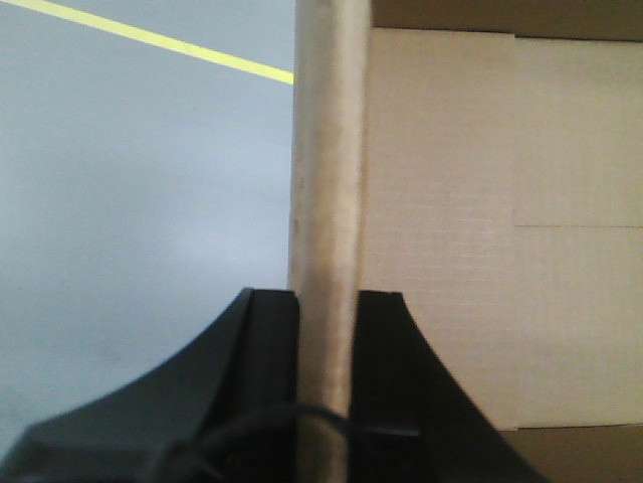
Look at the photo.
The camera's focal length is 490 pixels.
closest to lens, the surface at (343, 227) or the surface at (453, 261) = The surface at (343, 227)
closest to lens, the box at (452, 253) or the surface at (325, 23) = The surface at (325, 23)
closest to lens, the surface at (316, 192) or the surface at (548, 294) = The surface at (316, 192)
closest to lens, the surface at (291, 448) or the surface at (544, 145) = The surface at (291, 448)
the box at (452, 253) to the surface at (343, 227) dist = 23 centimeters
